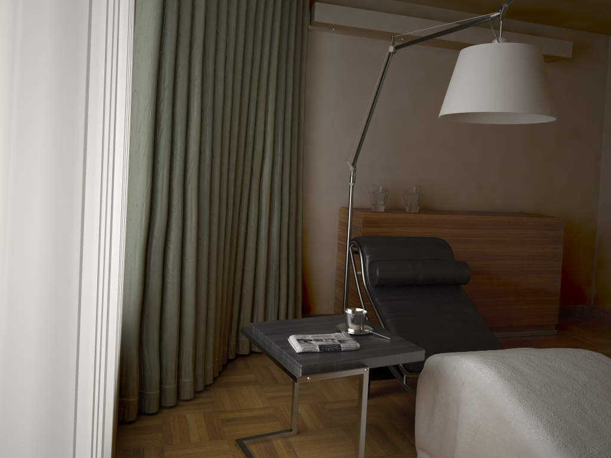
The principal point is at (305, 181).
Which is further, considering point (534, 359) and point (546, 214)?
point (546, 214)

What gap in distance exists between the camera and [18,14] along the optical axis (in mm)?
288

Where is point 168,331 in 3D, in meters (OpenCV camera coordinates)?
(-0.64, 0.70, 2.47)

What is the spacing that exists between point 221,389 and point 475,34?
3.02 metres

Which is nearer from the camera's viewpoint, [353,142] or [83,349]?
[83,349]

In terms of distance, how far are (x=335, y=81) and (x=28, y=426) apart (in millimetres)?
3675

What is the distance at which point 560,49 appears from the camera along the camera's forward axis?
4.18 m

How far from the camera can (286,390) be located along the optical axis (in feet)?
9.06

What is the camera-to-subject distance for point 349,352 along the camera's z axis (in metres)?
1.89

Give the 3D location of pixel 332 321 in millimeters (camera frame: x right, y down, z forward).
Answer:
(114, 601, 2259)

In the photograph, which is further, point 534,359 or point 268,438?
point 268,438

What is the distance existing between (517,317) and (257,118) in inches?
95.9

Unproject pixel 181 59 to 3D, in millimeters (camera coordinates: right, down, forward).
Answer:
(-573, -563, 2439)

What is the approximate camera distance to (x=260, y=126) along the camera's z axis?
3153 millimetres

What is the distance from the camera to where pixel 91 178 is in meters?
0.50

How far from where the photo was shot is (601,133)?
4637 millimetres

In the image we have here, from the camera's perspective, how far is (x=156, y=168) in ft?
7.78

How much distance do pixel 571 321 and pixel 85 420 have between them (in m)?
4.75

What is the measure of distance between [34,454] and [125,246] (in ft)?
6.11

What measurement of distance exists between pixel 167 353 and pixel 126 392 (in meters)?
0.24

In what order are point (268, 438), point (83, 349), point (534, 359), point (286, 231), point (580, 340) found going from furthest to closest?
point (580, 340)
point (286, 231)
point (268, 438)
point (534, 359)
point (83, 349)

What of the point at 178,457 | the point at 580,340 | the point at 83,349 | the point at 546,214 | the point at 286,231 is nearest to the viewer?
the point at 83,349

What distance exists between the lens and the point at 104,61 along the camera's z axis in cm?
50
